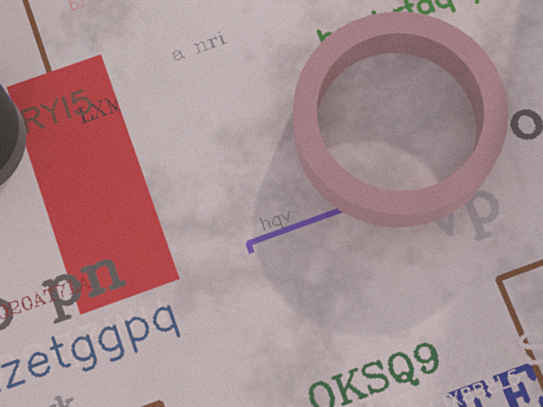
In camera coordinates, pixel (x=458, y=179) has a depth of 51 centimetres.
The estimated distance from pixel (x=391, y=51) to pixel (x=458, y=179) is 8 centimetres.
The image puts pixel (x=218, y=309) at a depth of 52 centimetres.
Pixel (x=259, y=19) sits 56 centimetres from the camera.
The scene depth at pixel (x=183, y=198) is 54 centimetres.
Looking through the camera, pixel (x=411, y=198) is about 51 centimetres away.
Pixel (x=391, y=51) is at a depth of 55 centimetres.
